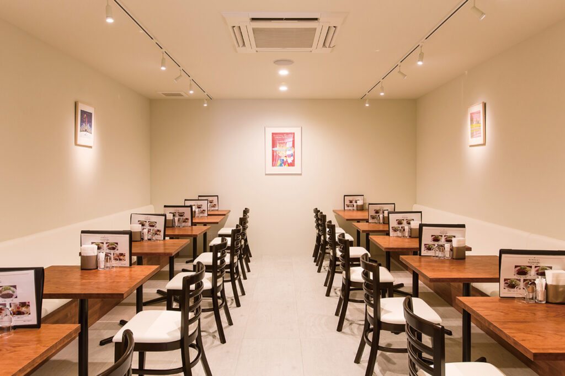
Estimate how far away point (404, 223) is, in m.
4.230
